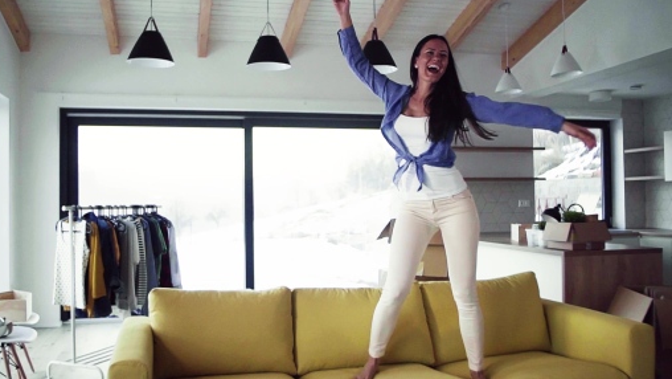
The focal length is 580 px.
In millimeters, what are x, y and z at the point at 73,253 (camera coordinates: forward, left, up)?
(3771, 1747, -427)

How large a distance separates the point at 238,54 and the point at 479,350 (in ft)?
14.3

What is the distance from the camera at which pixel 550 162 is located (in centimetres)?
717

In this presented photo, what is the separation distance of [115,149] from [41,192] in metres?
0.81

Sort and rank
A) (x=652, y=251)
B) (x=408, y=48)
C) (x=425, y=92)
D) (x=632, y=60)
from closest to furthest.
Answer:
(x=425, y=92)
(x=652, y=251)
(x=632, y=60)
(x=408, y=48)

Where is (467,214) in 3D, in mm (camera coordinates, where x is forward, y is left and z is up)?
(2304, -519, -97)

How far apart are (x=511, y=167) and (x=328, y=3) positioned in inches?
110

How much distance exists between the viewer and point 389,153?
21.7ft

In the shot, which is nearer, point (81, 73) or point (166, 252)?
point (166, 252)

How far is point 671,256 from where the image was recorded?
578 centimetres

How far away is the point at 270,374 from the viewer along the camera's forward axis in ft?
7.86

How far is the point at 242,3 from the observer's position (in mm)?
5386

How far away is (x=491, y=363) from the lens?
2.57 meters

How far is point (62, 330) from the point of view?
5.25m

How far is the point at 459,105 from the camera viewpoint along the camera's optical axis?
7.64 ft

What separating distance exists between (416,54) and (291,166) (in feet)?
12.7

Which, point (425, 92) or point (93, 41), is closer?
point (425, 92)

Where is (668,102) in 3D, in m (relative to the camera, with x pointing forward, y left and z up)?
(6.87, -3.85, 1.00)

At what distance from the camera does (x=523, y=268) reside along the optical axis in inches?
170

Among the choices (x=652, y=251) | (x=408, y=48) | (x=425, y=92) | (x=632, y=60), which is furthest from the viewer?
(x=408, y=48)

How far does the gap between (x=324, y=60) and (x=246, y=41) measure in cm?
84

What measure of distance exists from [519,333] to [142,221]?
2.67 meters

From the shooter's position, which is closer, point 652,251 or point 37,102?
point 652,251
